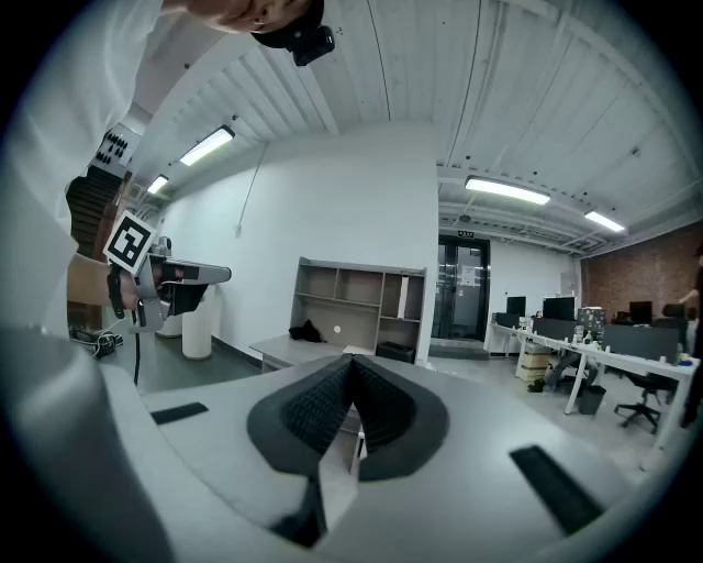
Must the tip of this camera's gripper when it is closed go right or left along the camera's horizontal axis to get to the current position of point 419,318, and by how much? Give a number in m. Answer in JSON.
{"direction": "right", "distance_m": 0.405}

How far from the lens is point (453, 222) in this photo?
3.156 meters

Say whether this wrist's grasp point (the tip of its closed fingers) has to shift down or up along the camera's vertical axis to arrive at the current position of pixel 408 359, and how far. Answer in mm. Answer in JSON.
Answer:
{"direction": "down", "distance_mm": 415}

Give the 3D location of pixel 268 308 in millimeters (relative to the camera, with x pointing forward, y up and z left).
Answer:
(1350, -287, 763)

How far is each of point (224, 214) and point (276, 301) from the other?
141.6cm

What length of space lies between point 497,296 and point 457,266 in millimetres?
1189

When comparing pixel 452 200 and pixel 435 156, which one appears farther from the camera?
pixel 452 200

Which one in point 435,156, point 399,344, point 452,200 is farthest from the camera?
point 452,200

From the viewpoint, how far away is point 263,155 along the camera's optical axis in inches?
66.43

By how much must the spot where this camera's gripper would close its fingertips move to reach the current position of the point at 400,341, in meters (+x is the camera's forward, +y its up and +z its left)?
(0.964, -0.397, -0.319)

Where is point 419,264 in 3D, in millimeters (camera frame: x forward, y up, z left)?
(1109, 80, -447)

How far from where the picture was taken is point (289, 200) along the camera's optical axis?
144.8 cm

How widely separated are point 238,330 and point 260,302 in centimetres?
42.4

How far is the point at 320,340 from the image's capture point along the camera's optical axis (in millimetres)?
1172

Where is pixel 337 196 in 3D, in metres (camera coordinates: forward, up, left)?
(1.325, 0.679, 0.147)

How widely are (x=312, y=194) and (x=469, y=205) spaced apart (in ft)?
7.862

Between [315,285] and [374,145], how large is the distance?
139.1 cm

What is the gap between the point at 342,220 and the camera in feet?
4.209

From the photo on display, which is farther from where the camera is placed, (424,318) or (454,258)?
(454,258)

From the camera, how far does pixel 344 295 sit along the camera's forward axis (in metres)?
1.205

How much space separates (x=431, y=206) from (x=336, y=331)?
3.870 ft

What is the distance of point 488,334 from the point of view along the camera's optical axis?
10.391 feet

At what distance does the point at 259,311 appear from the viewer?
1369 mm

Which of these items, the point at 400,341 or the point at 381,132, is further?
the point at 381,132

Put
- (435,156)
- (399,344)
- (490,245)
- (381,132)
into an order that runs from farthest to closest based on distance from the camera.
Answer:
1. (490,245)
2. (381,132)
3. (435,156)
4. (399,344)

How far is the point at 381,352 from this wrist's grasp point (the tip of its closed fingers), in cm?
96.1

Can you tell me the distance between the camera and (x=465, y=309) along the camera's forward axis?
133.92 inches
